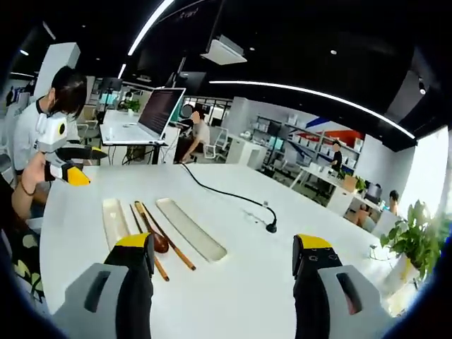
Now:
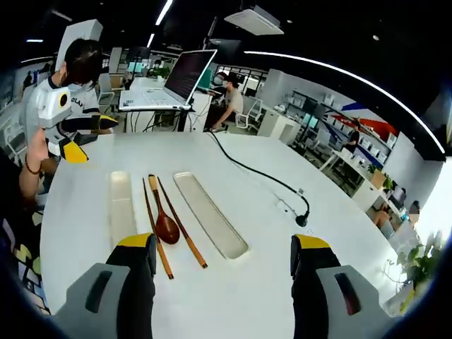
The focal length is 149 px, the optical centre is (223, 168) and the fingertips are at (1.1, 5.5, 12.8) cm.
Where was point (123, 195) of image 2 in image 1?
[115, 219]
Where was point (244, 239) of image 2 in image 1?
[222, 246]
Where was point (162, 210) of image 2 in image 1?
[151, 228]
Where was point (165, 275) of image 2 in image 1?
[161, 278]
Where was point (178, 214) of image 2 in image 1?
[164, 231]
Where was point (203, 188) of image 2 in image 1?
[182, 209]
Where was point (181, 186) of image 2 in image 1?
[163, 209]
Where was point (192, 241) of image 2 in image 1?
[179, 250]
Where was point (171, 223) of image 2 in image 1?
[160, 237]
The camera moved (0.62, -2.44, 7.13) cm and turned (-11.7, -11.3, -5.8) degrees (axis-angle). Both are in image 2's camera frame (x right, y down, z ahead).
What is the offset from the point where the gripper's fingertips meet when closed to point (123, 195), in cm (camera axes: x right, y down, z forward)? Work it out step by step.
Same point in image 1: (115, 219)
Lens distortion: too large to triangulate
Estimated depth ≈ 25.3 cm
Right of the camera ≈ -20.5 cm
Down from the camera ≈ 5.6 cm
From the fingertips = (right, down, depth) − fingertips = (-20.5, 5.6, 25.3) − (1.1, 5.5, 12.8) = (-21.6, 0.1, 12.5) cm
Would closing now pinch that exact spot? no
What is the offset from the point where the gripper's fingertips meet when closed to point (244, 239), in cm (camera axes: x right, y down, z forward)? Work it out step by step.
Same point in image 1: (222, 246)
Lens distortion: too large to triangulate
Estimated depth ≈ 26.2 cm
Right of the camera ≈ 4.0 cm
Down from the camera ≈ 13.7 cm
From the fingertips = (right, down, depth) − fingertips = (4.0, 13.7, 26.2) − (1.1, 5.5, 12.8) = (2.9, 8.2, 13.4) cm
Would closing now pinch that exact spot? no
